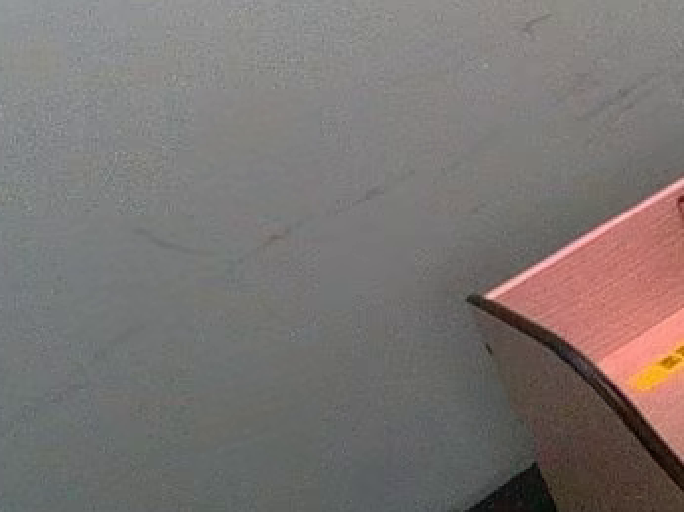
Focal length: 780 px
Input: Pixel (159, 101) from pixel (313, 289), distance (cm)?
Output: 11.7
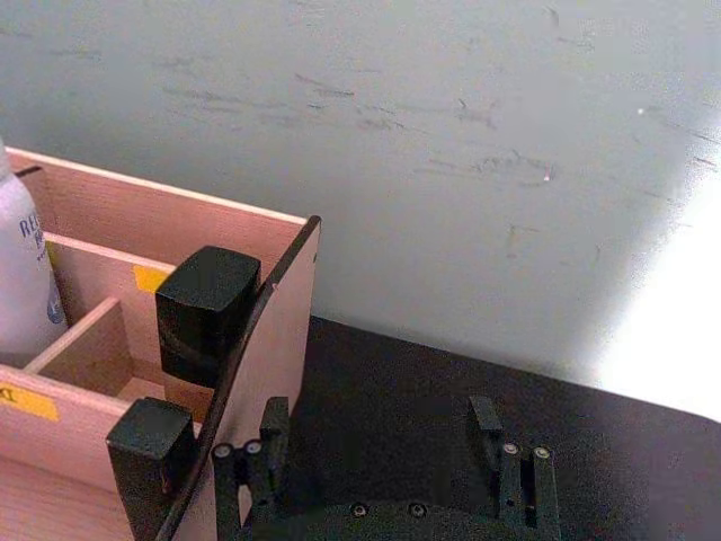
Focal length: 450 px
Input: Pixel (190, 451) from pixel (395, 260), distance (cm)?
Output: 23.3
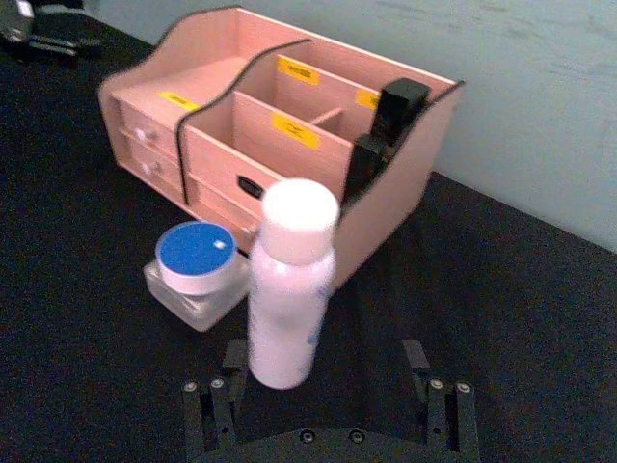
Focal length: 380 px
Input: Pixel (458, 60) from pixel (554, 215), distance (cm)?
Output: 20.8
